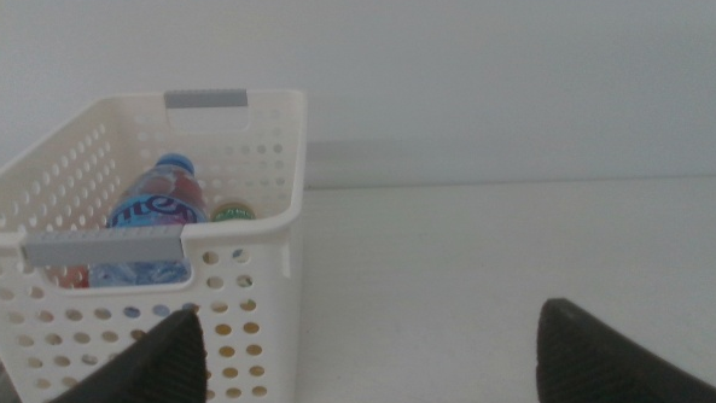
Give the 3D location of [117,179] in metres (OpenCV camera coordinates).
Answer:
(-0.215, -0.020, 0.490)

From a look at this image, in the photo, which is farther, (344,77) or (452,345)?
(344,77)

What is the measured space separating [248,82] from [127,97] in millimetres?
152

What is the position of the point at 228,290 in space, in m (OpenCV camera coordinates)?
(-0.065, 0.045, 0.275)

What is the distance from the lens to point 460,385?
374 millimetres

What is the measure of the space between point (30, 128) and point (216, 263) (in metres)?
0.467

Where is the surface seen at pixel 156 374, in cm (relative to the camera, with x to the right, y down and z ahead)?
(-3.4, 2.9, 9.2)

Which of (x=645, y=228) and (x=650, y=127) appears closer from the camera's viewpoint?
(x=645, y=228)

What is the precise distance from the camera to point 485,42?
0.592 meters

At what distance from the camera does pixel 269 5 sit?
1.838 feet

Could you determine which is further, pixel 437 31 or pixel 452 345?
pixel 437 31

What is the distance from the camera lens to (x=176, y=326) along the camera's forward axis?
0.105 metres

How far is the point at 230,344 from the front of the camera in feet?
0.973

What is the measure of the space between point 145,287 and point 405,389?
0.192 m

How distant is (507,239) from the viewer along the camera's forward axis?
1.814ft

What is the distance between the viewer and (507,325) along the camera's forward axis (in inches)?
16.96

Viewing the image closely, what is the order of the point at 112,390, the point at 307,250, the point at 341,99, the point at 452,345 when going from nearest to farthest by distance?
the point at 112,390 < the point at 452,345 < the point at 307,250 < the point at 341,99

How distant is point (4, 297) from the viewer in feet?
0.896

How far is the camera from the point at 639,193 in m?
0.641

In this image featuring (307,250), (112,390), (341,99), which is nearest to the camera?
(112,390)

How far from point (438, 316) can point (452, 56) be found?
0.298 meters

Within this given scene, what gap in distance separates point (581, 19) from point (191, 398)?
0.595 meters

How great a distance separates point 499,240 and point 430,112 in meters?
0.171
